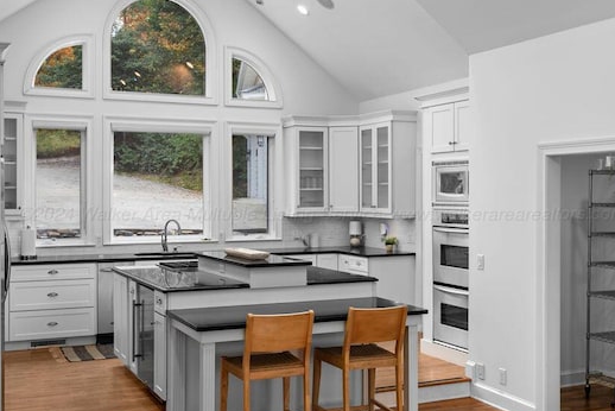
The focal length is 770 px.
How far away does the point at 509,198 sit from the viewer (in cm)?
590

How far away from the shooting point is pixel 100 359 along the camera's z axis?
7271 mm

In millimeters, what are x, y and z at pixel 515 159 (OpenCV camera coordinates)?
(1579, -346, 5824)

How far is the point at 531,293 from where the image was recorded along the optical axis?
18.7ft

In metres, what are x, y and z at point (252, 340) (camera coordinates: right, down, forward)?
(-0.34, 0.82, 4.70)

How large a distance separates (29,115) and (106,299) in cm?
212

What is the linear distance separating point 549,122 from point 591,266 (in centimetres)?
147

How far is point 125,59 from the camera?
8.81 meters

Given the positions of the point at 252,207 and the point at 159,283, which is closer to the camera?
the point at 159,283

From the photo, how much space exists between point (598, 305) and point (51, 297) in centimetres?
525

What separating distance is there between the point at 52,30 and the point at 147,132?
1.49 metres

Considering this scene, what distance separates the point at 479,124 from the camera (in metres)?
6.21

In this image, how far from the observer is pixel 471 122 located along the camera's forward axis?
6.30 m

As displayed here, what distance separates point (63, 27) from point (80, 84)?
0.62 m

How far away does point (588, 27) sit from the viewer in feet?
17.0

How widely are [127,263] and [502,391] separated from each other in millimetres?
4139

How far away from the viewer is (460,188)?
6.88m

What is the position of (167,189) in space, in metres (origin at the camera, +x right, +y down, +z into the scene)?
(-1.65, -0.19, 9.17)

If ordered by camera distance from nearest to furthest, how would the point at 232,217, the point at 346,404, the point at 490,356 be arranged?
1. the point at 346,404
2. the point at 490,356
3. the point at 232,217

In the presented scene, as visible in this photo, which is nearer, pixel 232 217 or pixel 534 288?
pixel 534 288

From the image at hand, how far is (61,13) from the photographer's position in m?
8.36

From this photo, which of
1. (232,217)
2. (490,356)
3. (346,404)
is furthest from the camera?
(232,217)
